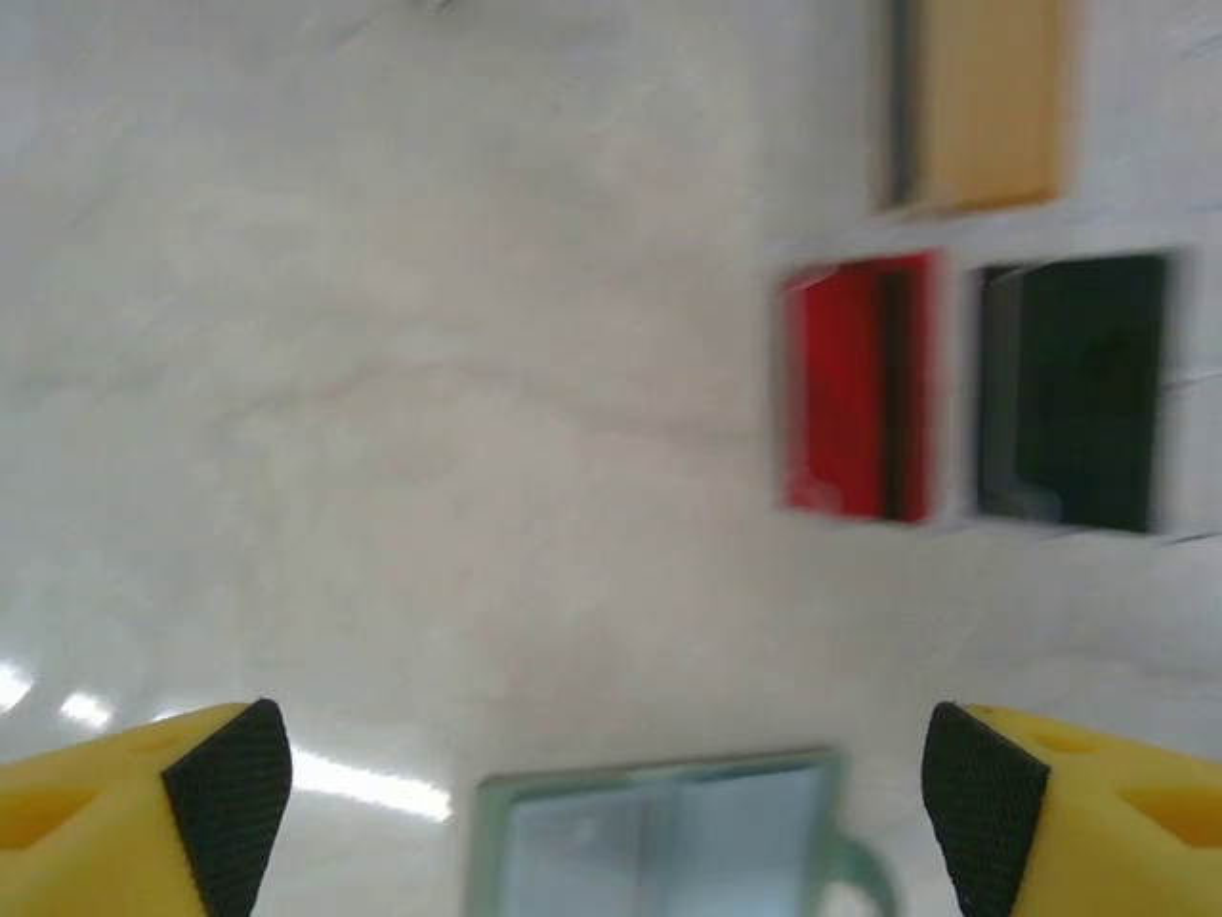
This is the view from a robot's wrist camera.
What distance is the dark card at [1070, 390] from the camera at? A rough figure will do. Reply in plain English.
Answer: The distance from the camera to the dark card at [1070, 390] is 23 cm.
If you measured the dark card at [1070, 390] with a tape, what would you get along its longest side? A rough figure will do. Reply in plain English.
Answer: In the real world, the longest dimension of the dark card at [1070, 390] is about 8 cm.
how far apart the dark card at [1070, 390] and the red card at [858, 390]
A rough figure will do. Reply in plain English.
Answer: The dark card at [1070, 390] and the red card at [858, 390] are 6 cm apart.
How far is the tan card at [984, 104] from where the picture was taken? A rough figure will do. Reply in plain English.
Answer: The z-distance from the camera to the tan card at [984, 104] is 22 cm.
